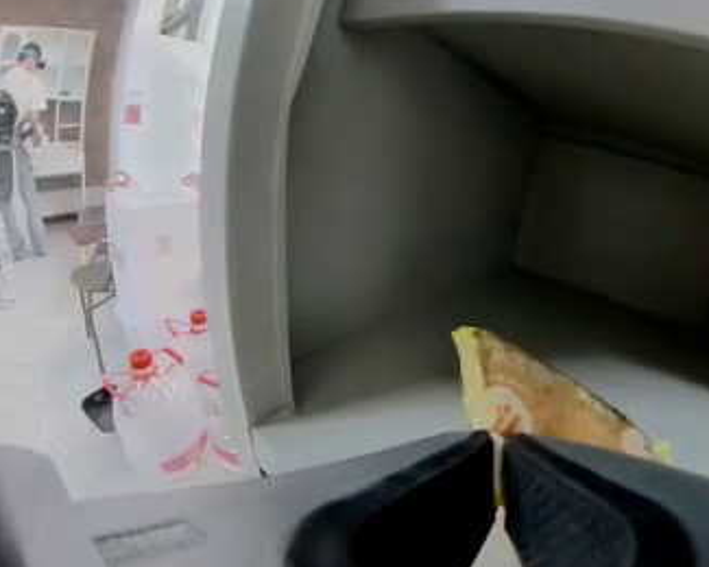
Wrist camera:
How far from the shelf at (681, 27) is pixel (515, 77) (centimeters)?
About 19.7 cm
